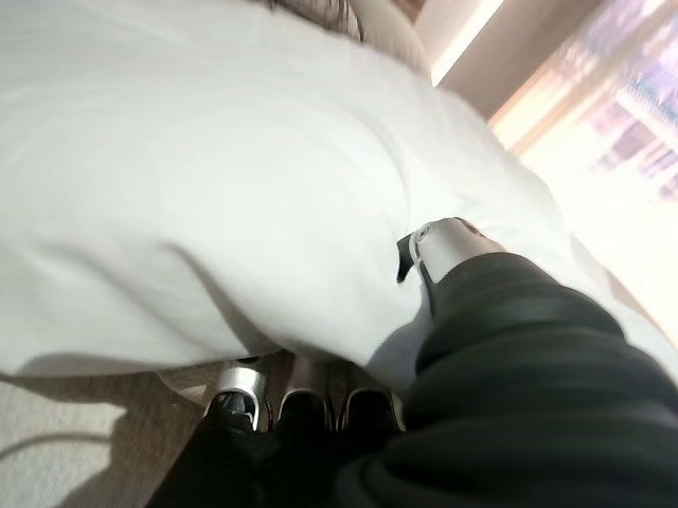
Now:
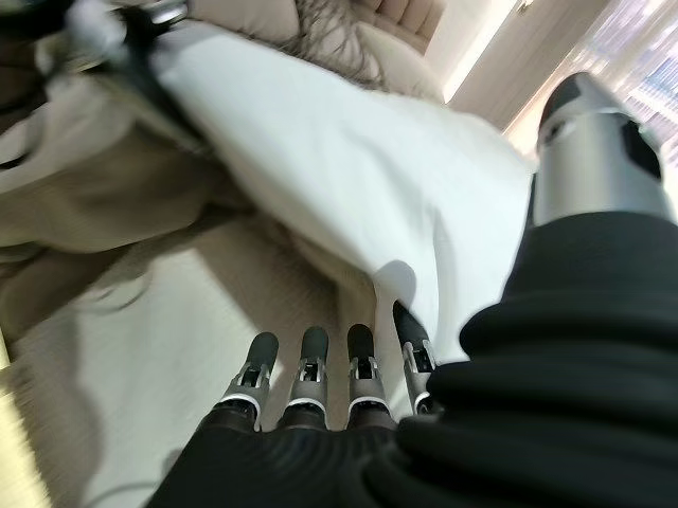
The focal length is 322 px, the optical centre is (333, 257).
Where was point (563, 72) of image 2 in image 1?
[554, 65]
